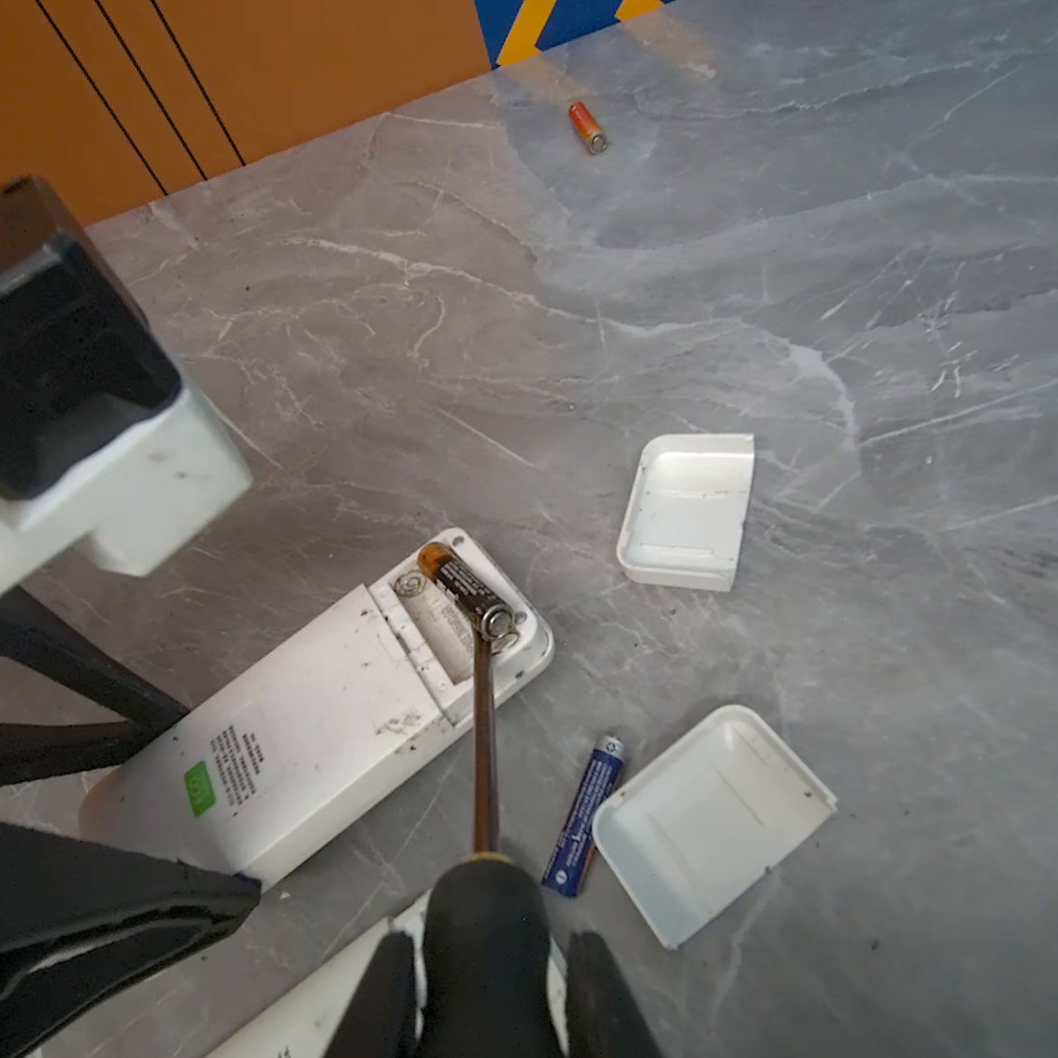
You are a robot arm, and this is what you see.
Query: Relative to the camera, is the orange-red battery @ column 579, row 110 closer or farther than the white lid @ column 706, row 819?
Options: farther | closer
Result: farther
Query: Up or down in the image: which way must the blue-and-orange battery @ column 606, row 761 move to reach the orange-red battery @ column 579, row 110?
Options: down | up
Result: up
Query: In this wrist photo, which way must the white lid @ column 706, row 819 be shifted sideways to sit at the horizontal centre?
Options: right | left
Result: left
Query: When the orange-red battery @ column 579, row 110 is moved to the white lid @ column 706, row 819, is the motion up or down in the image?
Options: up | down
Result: down
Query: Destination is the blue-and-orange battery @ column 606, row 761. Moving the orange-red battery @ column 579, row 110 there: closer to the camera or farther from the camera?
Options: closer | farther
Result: closer
